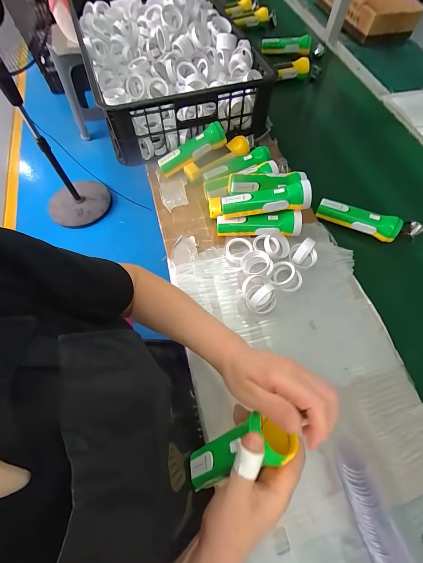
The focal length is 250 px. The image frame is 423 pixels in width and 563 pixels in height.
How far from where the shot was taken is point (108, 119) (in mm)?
523

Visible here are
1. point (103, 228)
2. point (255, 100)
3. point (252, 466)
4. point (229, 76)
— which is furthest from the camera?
point (103, 228)

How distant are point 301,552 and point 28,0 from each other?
2.68 m

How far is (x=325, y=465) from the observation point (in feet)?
1.10

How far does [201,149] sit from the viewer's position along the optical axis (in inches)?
22.64

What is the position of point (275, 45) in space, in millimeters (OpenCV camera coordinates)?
(221, -803, 870)

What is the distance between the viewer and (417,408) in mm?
363

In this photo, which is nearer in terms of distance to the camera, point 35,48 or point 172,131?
point 172,131

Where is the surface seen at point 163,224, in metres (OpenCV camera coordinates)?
(-0.102, -0.120, 0.534)

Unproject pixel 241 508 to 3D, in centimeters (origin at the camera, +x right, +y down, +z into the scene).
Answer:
(2.6, 20.0, 20.6)

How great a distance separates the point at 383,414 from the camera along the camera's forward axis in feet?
1.18

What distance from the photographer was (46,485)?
0.529ft

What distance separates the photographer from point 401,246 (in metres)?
0.53

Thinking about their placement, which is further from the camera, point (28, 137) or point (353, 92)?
point (28, 137)

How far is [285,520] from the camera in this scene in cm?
30.6

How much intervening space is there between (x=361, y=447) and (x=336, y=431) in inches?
1.41

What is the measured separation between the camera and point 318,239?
1.696 feet

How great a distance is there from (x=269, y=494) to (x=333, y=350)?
0.26m

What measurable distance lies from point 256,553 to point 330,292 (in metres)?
0.40

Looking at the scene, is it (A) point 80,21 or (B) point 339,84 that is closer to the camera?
(A) point 80,21

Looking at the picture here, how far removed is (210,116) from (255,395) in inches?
23.94

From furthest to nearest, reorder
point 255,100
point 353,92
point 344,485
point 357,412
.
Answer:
1. point 353,92
2. point 255,100
3. point 357,412
4. point 344,485

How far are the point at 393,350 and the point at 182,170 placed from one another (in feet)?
1.84
